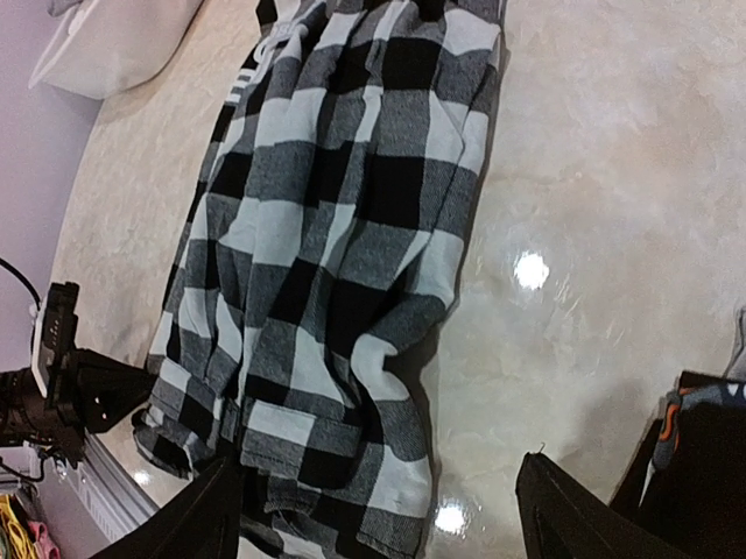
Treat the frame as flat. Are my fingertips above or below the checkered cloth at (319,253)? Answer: Below
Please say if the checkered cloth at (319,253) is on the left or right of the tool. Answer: Left
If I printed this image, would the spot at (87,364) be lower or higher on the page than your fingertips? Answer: Higher
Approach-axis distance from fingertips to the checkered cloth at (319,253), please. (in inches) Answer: Roughly 5.9 inches
